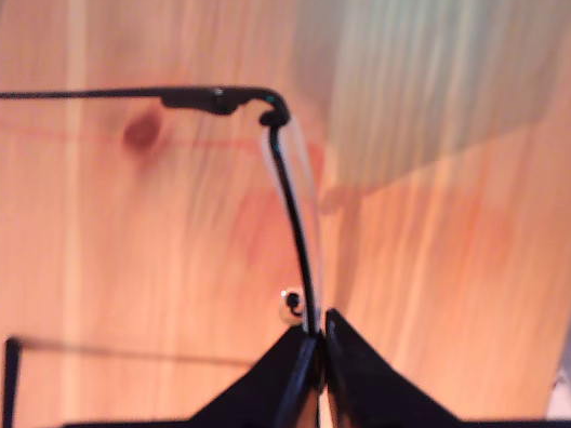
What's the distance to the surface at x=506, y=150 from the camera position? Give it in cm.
15.4 cm.
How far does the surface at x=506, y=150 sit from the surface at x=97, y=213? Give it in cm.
14.6 cm.
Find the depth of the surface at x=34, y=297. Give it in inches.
7.8 in.
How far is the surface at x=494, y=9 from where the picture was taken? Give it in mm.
148 mm.
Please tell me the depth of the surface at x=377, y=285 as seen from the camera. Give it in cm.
17.1 cm.
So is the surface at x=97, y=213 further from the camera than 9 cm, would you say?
Yes.
